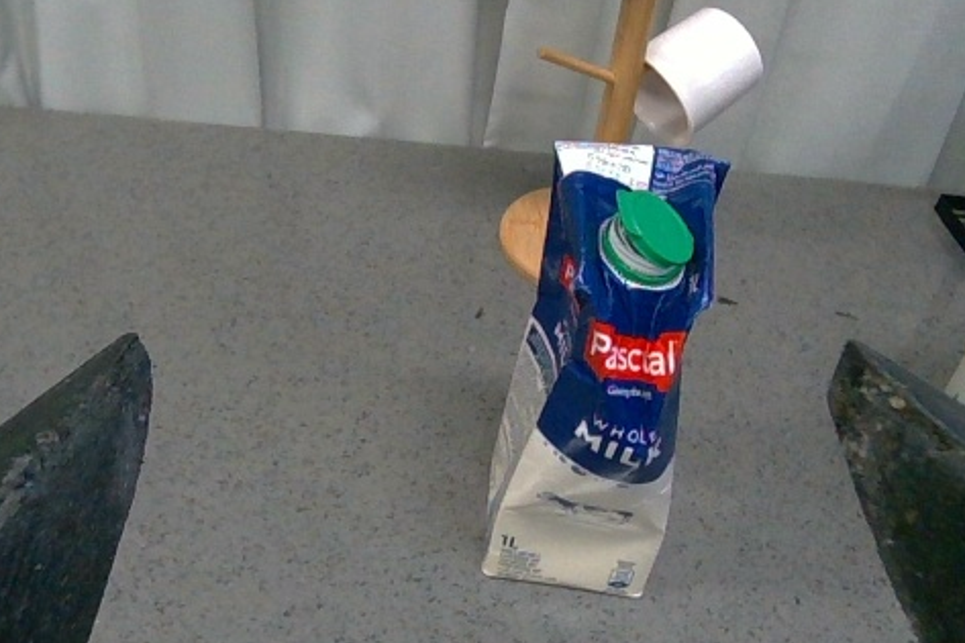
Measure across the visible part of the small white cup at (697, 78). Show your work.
Physical span ≈ 6.3 cm
Endpoints: (659, 34), (723, 108)
Apparent span = sqrt((723 - 659)^2 + (108 - 34)^2) = 98 px
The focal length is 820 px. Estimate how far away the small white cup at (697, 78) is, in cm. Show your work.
Depth = focal length * physical span / apparent span = 820 * 6.3 / 98 = 52.7 cm
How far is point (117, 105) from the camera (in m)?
0.736
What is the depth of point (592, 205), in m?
0.294
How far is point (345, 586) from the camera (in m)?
0.369
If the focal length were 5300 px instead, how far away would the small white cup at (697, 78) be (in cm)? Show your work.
Depth = focal length * physical span / apparent span = 5300 * 6.3 / 98 = 340.7 cm
